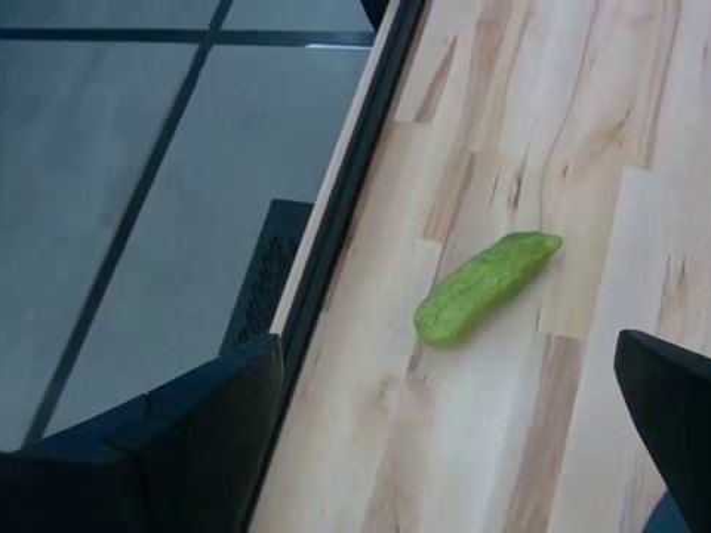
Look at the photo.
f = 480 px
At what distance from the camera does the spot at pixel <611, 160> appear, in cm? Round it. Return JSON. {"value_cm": 38}
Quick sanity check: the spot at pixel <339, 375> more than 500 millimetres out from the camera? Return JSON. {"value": false}
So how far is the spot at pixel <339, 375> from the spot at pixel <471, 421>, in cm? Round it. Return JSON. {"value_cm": 12}
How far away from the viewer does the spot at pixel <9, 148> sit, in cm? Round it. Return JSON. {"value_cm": 236}
